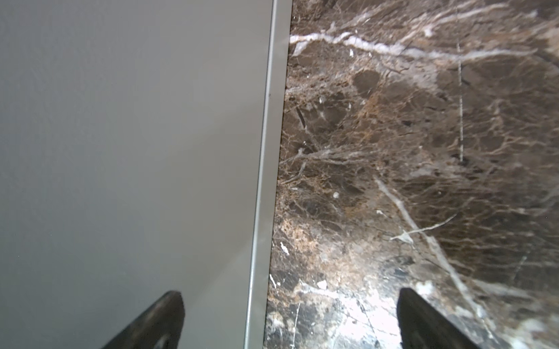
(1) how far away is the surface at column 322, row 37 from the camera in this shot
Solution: I'd say 159 mm.
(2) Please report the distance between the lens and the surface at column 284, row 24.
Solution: Estimated at 170 mm.
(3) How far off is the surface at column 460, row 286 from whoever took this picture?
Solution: The camera is 113 mm from the surface at column 460, row 286.
